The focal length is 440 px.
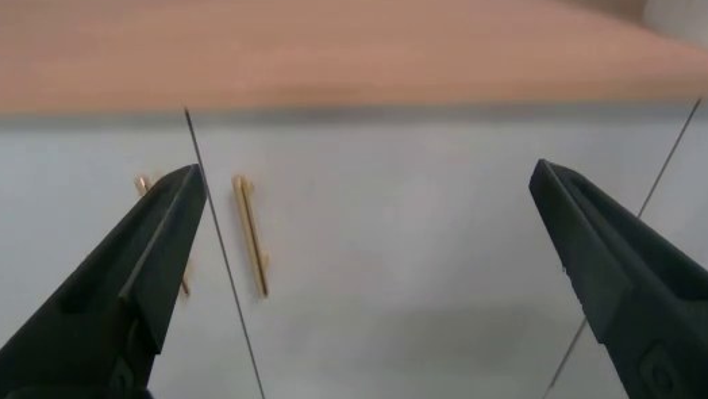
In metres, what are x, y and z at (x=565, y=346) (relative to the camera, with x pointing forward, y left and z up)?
(0.564, -0.271, -0.189)

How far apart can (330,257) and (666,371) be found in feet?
1.188

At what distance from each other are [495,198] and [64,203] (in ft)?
1.239

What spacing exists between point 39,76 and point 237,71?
15.8cm

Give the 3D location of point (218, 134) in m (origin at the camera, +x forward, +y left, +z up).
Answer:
(0.328, 0.104, 0.050)

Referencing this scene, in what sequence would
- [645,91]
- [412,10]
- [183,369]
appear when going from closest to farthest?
[645,91], [412,10], [183,369]

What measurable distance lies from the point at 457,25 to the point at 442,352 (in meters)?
0.391

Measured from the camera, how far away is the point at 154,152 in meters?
0.336

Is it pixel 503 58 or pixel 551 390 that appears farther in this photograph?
pixel 551 390

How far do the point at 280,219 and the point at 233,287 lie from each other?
0.119 m

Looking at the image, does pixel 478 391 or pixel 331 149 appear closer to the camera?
pixel 331 149

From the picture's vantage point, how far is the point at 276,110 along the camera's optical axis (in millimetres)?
314

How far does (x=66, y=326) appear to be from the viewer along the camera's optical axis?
72 millimetres

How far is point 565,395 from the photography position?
0.676m

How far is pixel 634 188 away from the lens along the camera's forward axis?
0.386 metres

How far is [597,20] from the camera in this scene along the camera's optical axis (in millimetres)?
427

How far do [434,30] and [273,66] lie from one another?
163 millimetres

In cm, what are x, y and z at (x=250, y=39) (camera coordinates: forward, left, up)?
(38.9, 9.4, 14.5)

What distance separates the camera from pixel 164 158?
34.1cm

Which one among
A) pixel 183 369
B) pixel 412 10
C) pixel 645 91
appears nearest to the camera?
pixel 645 91

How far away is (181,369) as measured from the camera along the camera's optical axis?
1.886 ft

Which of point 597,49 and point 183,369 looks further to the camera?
point 183,369

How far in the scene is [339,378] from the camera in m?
0.604
